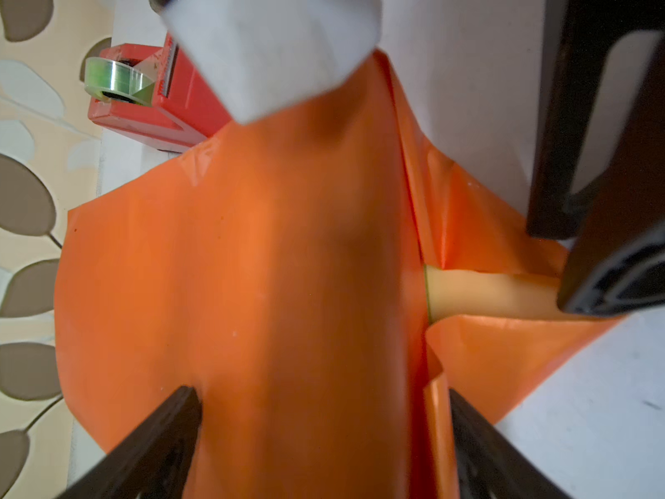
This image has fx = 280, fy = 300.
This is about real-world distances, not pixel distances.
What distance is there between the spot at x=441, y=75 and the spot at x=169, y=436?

17.5 centimeters

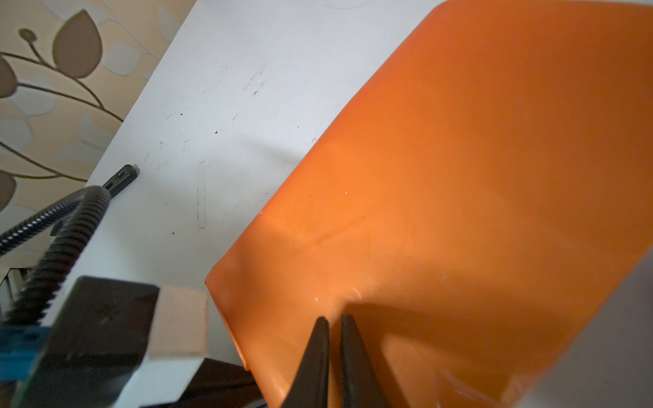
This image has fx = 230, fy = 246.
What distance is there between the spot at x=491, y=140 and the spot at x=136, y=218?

41.4 centimeters

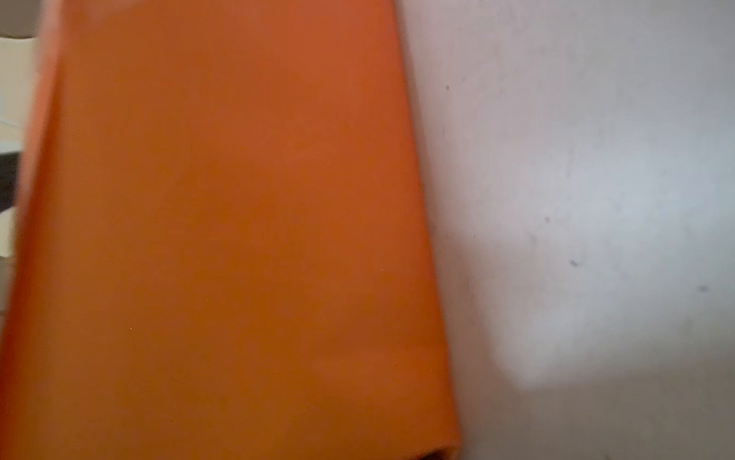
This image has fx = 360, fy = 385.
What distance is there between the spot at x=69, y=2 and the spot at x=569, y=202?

8.6 centimeters

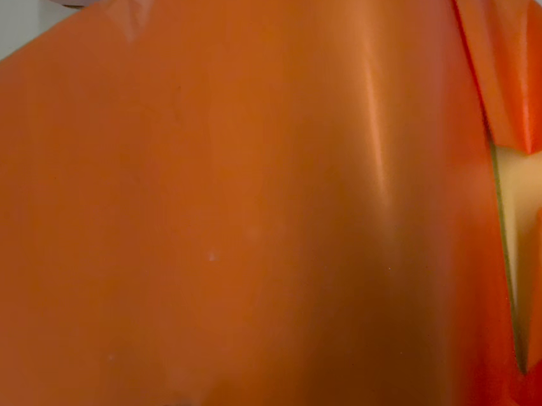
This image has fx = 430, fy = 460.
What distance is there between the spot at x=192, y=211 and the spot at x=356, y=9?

6.2 centimeters

